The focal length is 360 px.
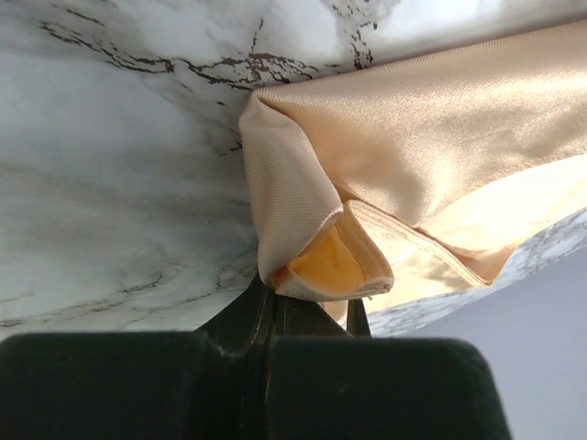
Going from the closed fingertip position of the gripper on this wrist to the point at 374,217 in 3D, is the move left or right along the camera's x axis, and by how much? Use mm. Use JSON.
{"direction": "right", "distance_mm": 38}

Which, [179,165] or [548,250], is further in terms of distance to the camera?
[548,250]

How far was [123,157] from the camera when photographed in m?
0.085

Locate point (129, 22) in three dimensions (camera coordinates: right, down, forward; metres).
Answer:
(-0.028, -0.034, 0.060)

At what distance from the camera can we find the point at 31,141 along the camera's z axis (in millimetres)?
73

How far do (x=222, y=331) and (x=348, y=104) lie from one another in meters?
0.062

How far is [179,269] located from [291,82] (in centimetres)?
9.2

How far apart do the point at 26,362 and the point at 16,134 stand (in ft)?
0.190

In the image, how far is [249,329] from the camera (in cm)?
7.9

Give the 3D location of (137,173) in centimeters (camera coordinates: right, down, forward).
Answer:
(-4.0, -1.3, 9.1)

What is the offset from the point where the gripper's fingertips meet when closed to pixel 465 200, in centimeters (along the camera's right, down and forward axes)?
(8.9, -3.0, 2.4)

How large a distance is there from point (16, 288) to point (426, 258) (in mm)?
187

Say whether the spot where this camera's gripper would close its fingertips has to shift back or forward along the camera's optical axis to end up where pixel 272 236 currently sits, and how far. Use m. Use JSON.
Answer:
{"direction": "back", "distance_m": 0.049}

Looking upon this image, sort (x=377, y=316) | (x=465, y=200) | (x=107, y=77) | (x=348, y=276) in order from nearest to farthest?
(x=107, y=77)
(x=348, y=276)
(x=465, y=200)
(x=377, y=316)

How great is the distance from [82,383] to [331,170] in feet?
0.302

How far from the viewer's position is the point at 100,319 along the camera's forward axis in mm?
158

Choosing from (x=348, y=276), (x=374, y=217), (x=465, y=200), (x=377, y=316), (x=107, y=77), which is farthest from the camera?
(x=377, y=316)

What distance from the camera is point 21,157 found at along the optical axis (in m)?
0.075

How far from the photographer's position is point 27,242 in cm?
9.9

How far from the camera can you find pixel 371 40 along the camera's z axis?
81 mm

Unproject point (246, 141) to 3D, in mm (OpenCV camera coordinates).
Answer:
(-12, -21, 90)

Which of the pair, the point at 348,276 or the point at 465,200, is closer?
the point at 348,276

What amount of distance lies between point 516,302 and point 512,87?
1.993 ft

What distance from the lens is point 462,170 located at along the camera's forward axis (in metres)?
0.132

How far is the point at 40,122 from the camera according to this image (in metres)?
0.070

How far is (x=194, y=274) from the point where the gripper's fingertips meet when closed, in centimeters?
3.7

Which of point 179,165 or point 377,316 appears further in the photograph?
point 377,316
